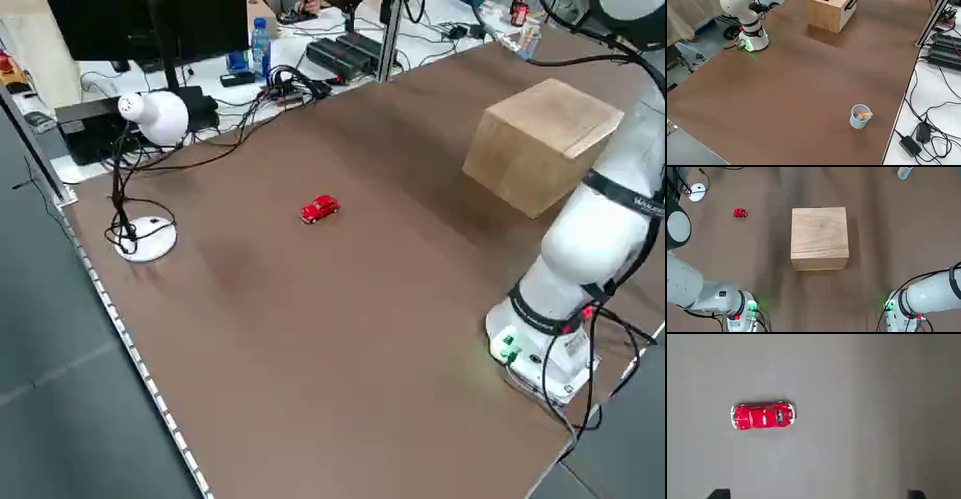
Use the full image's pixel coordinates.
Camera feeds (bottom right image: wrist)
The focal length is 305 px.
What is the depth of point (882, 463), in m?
0.590
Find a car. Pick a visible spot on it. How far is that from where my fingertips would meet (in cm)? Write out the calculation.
Where the fingertips would meet: pixel (821, 495), depth ≈ 15.6 cm
Car: pixel (762, 417), depth ≈ 54.4 cm
Forward = object depth - fingertip depth = 54.4 - 15.6 = 38.8 cm
Right of the fingertips ≈ -12.4 cm
Down from the fingertips ≈ -1.4 cm
Straight-line distance = √(forward² + right² + down²) = √(38.8² + (-12.4)² + (-1.4)²) = 40.8 cm
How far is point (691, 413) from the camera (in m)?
0.568
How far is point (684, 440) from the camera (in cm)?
57.7
